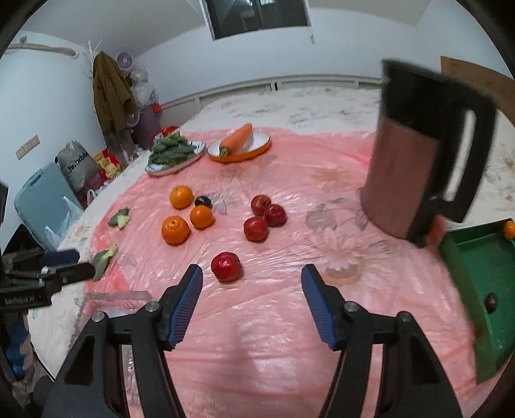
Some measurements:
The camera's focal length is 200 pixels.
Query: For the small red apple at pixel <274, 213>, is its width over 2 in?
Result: no
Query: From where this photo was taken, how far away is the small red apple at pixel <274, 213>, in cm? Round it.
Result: Looks like 27 cm.
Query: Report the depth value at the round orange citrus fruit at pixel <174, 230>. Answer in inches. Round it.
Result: Depth: 11 in.
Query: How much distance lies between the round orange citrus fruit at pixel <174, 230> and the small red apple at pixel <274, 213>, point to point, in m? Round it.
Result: About 0.15 m, straight-line.
